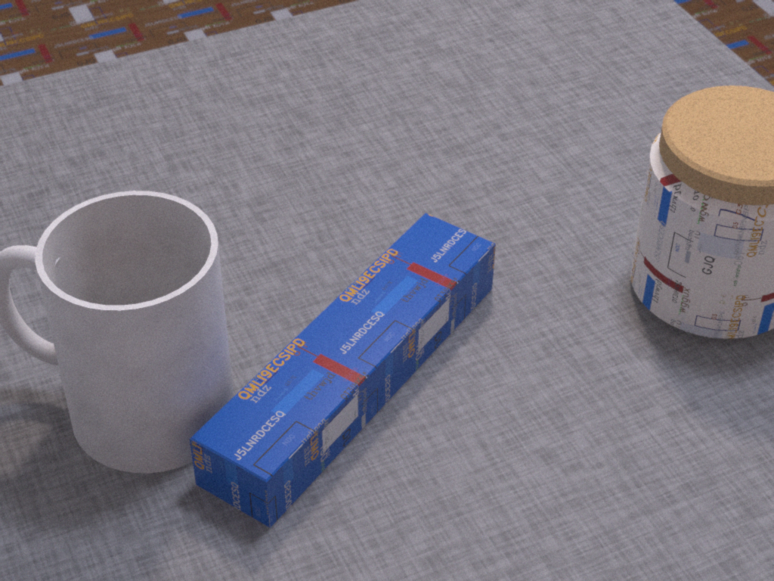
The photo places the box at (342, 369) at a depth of 0.648 meters.
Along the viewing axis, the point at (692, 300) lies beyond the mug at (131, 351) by 0.103 meters.
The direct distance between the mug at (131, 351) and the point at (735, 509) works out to 0.282 meters.
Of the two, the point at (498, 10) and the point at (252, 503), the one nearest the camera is the point at (252, 503).
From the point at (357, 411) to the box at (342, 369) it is 0.022 meters.
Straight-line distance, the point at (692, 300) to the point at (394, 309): 0.151 meters.
